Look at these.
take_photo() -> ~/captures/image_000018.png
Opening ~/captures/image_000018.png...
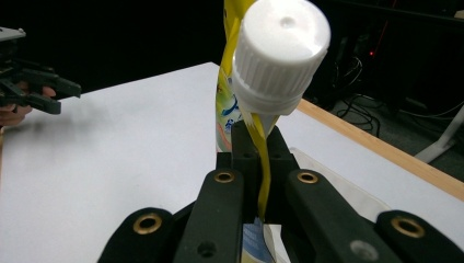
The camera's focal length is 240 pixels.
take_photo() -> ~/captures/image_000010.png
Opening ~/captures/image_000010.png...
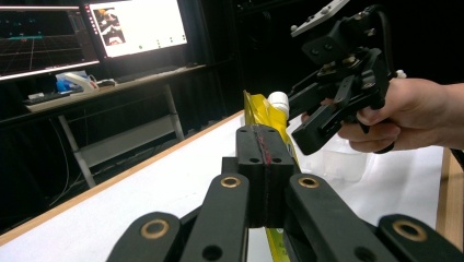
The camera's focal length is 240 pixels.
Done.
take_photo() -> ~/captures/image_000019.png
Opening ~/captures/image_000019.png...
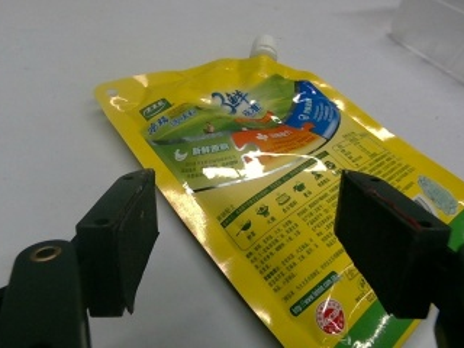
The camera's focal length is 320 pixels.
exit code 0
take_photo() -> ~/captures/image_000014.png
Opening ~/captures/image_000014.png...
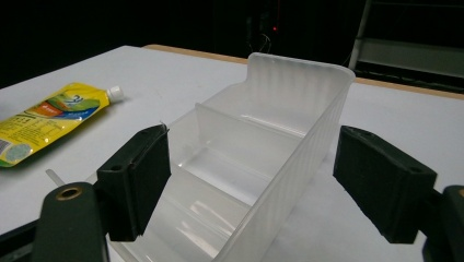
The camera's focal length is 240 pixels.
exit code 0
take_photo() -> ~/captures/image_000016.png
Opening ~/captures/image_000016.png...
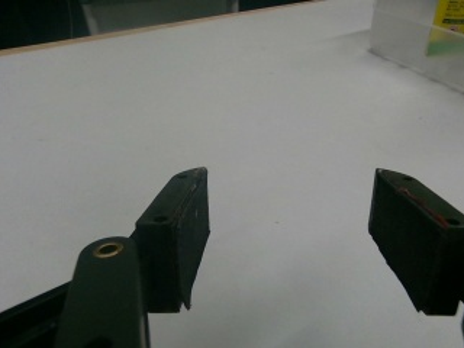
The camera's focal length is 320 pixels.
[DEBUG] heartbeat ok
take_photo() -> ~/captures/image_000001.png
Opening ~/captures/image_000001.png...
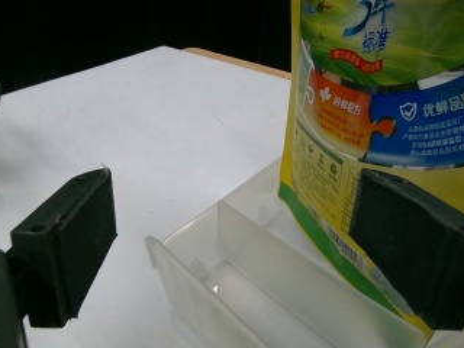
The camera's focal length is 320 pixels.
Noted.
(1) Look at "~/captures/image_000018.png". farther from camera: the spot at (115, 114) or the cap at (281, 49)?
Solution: The spot at (115, 114) sits farther back.
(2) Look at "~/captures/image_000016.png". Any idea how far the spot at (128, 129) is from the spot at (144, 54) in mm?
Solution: I'd say 149 mm.
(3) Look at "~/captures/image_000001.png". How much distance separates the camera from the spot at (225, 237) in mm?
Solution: Estimated at 229 mm.
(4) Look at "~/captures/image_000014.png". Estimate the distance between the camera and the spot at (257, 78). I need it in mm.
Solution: About 281 mm.
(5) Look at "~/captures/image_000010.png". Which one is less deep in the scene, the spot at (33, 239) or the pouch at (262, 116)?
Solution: The pouch at (262, 116), by the look of it.
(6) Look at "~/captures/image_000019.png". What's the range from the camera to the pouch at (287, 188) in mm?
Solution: It's 168 mm away.
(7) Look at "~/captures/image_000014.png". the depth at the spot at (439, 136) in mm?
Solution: Approximately 276 mm.
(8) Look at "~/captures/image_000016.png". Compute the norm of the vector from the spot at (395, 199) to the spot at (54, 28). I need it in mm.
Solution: I get 1889 mm.
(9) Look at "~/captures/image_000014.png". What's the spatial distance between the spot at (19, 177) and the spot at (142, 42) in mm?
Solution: Best guess: 1123 mm.
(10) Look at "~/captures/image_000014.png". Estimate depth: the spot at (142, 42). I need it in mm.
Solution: I'd say 1244 mm.
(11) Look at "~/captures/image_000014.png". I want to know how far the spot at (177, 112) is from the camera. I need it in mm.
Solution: Somewhere near 359 mm.
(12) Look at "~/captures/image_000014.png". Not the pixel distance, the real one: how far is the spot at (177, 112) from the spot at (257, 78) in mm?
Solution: They're about 142 mm apart.
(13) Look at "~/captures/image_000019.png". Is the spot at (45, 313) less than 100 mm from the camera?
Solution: yes
